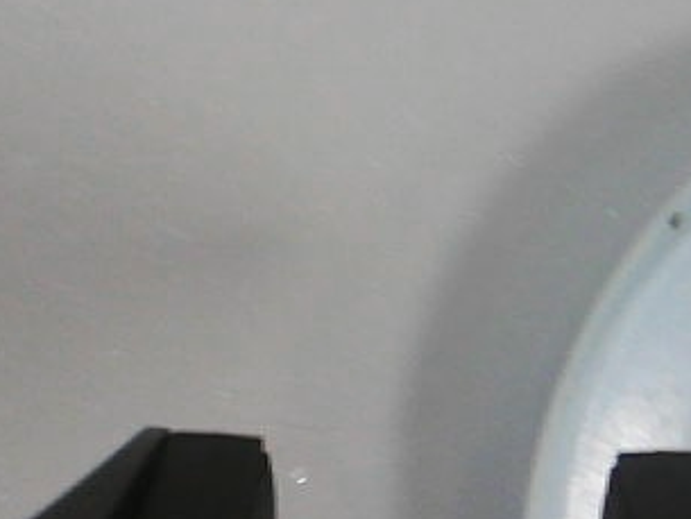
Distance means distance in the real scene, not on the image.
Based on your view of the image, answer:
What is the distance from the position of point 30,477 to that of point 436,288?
0.073 meters

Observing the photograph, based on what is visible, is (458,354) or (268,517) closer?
(268,517)

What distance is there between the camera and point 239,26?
7.36 inches

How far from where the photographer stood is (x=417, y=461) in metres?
0.196

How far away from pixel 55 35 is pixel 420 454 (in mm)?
92

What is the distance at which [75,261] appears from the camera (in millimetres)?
185

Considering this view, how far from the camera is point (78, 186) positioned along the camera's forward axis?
184 millimetres

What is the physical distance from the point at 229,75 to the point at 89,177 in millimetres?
28

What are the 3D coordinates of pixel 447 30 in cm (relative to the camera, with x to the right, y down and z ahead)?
(1.8, -4.0, 19.3)

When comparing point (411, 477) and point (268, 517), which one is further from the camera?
point (411, 477)

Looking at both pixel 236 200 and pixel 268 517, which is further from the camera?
pixel 236 200

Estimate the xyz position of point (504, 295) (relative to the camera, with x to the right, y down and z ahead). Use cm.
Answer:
(2.8, 0.6, 19.6)

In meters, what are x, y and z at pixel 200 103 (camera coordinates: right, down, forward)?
(-0.024, -0.026, 0.187)

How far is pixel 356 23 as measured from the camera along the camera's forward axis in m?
0.190

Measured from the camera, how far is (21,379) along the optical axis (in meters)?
0.185

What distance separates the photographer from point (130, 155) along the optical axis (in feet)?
0.608

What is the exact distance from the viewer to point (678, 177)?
0.653 feet

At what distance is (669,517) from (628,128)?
0.113 metres

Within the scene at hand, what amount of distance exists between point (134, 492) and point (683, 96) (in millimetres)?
136

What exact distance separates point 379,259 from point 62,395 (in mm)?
56

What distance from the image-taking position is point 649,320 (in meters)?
0.199
